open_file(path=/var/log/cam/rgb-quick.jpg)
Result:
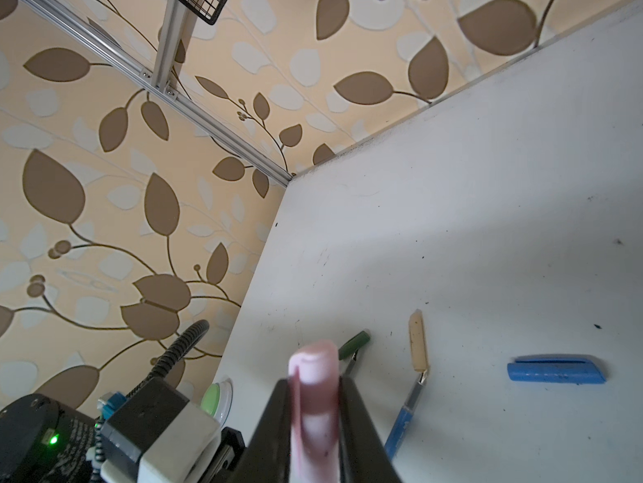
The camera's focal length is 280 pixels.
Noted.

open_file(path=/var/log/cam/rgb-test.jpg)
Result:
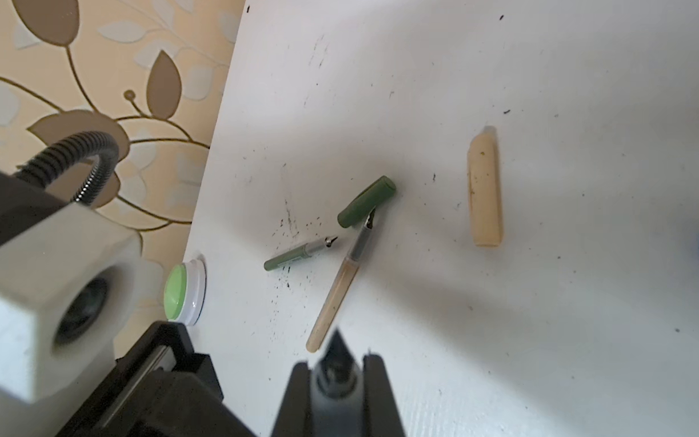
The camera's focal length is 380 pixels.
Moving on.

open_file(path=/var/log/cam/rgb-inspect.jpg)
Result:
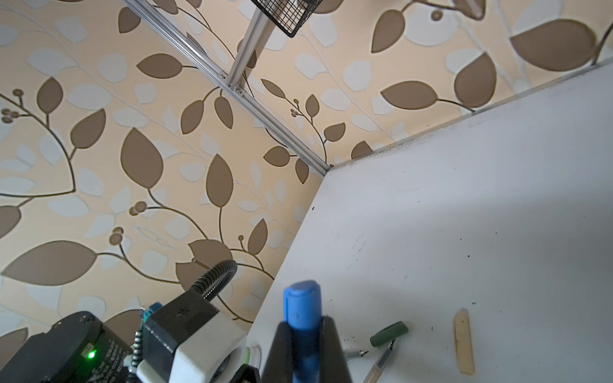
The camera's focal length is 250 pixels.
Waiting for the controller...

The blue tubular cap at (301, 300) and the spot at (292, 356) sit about 1.9 cm from each other.
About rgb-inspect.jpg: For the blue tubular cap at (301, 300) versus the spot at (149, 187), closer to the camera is the blue tubular cap at (301, 300).
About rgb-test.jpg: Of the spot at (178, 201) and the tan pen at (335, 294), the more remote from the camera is the spot at (178, 201).
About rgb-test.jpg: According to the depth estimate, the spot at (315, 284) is 34.0 cm from the camera.
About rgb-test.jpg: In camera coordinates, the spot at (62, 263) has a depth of 8.2 cm.
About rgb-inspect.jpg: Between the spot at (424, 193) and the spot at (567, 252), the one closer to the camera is the spot at (567, 252).
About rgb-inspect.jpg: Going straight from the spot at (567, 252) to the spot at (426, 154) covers 29.0 cm.
